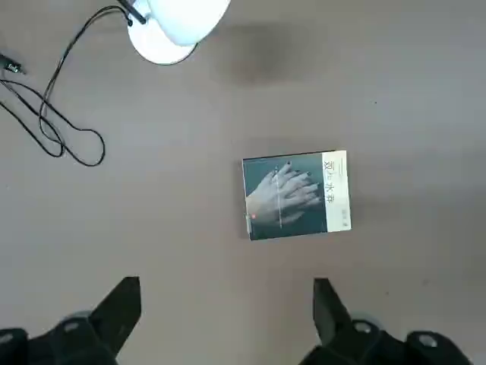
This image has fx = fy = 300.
Distance of the white desk lamp from the gripper fingertips (meters)? Round it. Tell me briefly.
Approximately 0.29 m.

